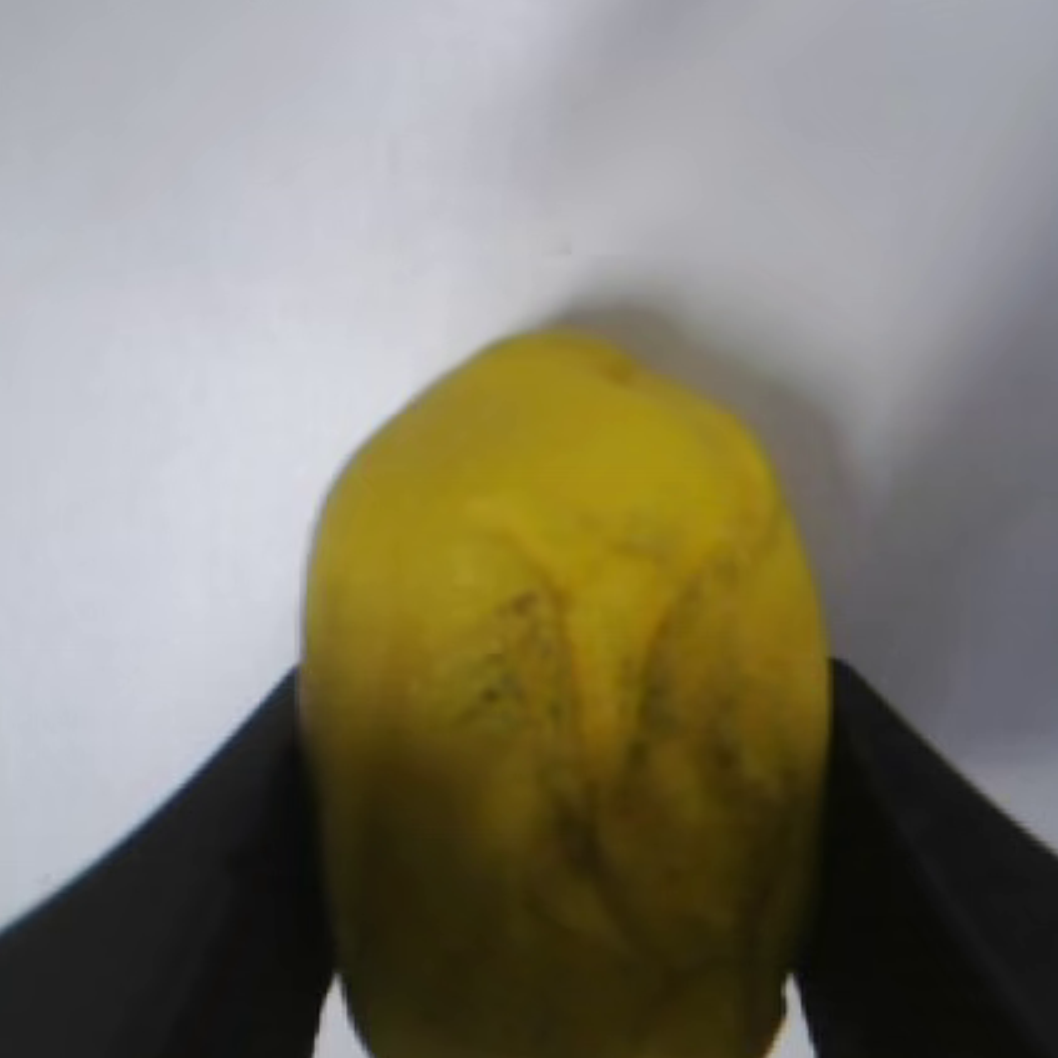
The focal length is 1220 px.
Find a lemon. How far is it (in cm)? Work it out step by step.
Pixel: (562, 677)
Endpoints: (305, 729), (827, 729)
Size in pixels = 827 − 305 = 522 px
Actual size ≈ 4.2 cm
Distance from the camera = focal length × actual size ÷ size in pixels = 1220 × 4.2 ÷ 522 = 9.8 cm
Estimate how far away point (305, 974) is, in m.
0.10
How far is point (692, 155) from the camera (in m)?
0.13
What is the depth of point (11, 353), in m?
0.14
